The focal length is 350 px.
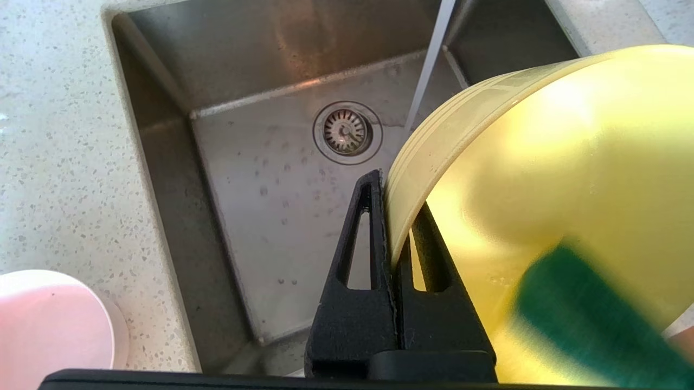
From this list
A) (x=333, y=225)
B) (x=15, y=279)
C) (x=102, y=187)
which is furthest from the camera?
(x=333, y=225)

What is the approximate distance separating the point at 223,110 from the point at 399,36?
12.43 inches

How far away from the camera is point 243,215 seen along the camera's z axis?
534 mm

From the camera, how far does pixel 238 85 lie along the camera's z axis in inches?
21.70

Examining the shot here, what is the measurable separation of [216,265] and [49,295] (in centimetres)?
19.0

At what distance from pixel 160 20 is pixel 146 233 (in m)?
0.258

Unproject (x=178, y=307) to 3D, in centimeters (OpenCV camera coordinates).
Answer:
(-14.2, 9.1, 29.0)

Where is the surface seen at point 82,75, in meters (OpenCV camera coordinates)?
(-0.259, -0.119, 0.338)

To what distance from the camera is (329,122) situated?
591 millimetres

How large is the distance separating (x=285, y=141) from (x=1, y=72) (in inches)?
13.04

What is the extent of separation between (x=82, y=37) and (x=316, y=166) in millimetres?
324

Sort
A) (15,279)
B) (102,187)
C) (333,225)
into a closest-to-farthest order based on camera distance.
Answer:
(15,279) → (102,187) → (333,225)

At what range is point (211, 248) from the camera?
0.451 meters

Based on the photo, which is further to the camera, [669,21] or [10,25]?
[669,21]

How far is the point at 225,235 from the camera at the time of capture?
1.707ft

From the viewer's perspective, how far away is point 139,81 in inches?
15.27

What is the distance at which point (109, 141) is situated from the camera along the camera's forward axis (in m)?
0.320

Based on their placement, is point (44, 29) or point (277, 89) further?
point (277, 89)

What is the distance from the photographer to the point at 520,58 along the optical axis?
1.659 feet

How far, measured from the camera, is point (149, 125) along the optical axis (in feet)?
1.224

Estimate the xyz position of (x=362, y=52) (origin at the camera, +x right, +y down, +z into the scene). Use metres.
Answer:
(0.020, -0.242, 0.588)

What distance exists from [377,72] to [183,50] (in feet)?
1.035
